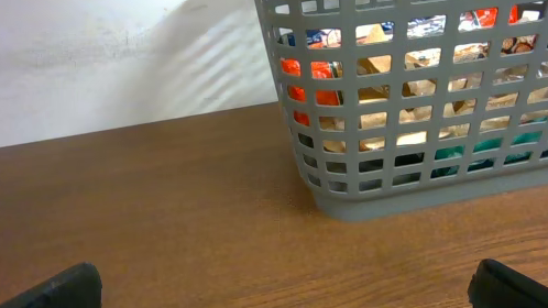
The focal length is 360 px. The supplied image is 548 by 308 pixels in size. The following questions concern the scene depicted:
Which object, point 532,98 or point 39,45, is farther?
point 39,45

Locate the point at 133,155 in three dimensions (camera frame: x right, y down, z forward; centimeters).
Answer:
(-20.4, 0.2, 53.5)

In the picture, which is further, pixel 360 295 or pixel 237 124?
pixel 237 124

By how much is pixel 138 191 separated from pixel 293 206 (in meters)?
0.20

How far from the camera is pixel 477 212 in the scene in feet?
1.09

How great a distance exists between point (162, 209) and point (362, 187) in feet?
0.75

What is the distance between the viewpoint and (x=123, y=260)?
0.35 meters

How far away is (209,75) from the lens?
594 millimetres

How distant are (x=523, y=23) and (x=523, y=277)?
22.4 centimetres

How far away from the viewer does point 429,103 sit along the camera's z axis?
0.871ft

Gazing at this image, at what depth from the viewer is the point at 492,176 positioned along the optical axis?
13.08 inches

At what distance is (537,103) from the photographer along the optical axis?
0.27 metres

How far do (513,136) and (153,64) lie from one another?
0.50 metres

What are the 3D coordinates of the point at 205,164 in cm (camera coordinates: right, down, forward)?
(-9.1, 1.4, 48.5)

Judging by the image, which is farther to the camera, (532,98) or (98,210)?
(98,210)

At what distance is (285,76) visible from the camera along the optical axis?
275mm

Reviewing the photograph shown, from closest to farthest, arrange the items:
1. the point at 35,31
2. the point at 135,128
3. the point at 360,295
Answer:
the point at 360,295 < the point at 35,31 < the point at 135,128

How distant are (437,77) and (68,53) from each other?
1.752 feet

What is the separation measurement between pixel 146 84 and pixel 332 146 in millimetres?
401

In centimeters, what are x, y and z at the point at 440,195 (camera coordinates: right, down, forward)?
(16.4, 4.1, 33.9)

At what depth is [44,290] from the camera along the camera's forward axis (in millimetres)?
75

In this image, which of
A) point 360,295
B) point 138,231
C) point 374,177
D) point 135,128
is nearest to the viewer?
point 360,295

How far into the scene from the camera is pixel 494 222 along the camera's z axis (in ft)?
1.04
